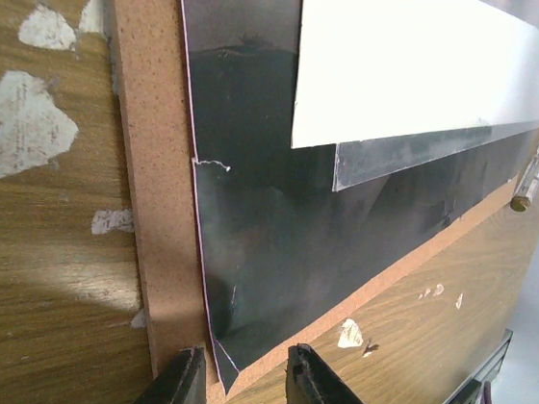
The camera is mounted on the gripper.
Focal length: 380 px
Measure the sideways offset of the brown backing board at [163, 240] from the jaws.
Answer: 1.8 cm to the left
